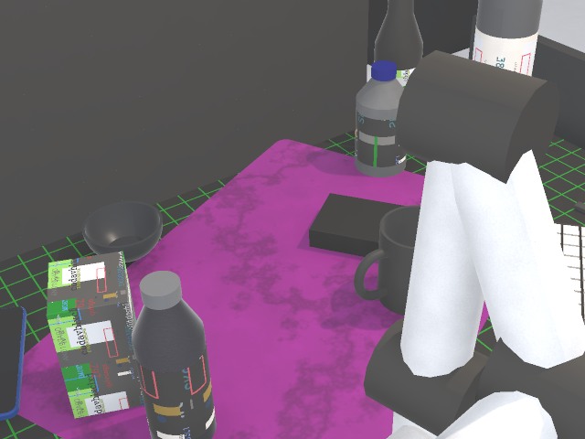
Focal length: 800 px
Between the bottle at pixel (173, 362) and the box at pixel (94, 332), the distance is 0.086 m.
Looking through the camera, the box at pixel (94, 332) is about 0.651 m away.
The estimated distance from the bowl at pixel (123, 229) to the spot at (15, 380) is 0.237 m.
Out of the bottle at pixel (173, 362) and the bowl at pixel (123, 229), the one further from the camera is the bowl.
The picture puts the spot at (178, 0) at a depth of 1.132 m.
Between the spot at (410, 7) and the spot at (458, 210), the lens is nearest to the spot at (458, 210).
